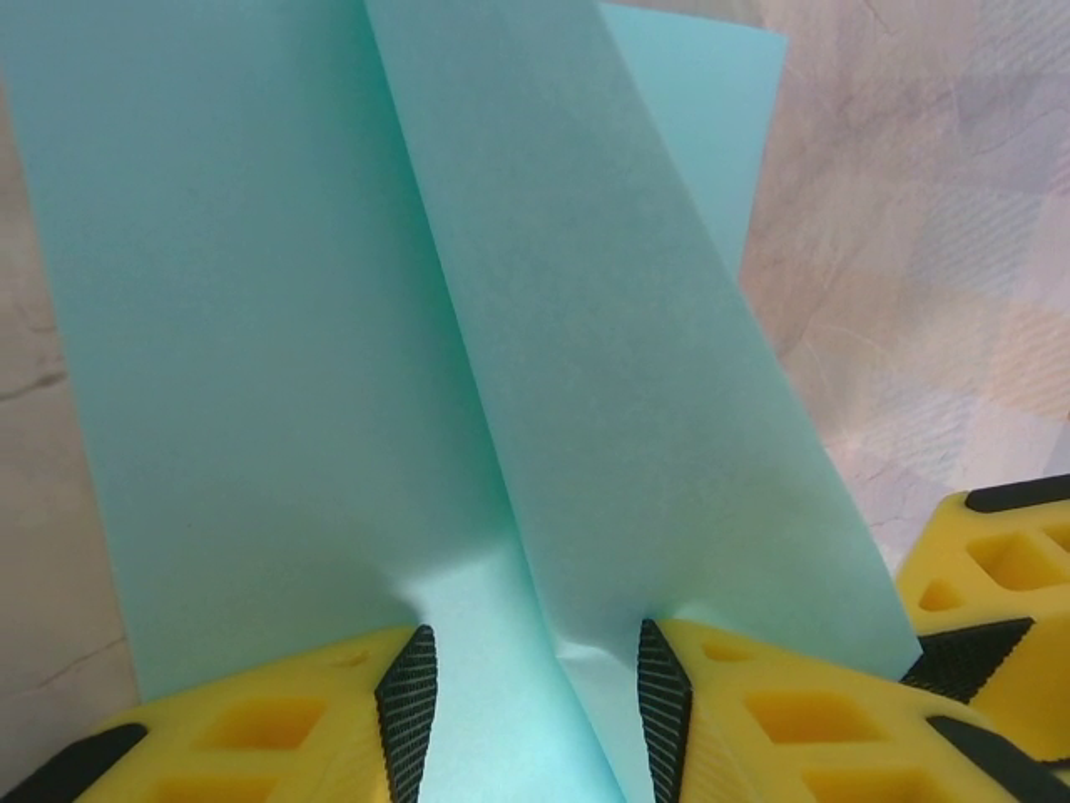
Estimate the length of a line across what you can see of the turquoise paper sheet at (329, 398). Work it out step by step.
True span ≈ 7.1 cm
Opposite edges: (89, 452), (745, 307)
Span in the image = √((745 - 89)² + (452 - 307)²) = 672 px
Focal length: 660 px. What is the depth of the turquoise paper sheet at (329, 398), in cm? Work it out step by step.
Depth = focal length · true span / span in the image = 660 · 7.1 / 672 = 7.0 cm
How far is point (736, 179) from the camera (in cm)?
10.7
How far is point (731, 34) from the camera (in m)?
0.09
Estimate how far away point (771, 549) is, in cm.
8.8
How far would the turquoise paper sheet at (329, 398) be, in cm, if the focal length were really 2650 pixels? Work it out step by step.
Depth = focal length · true span / span in the image = 2650 · 7.1 / 672 = 28.0 cm
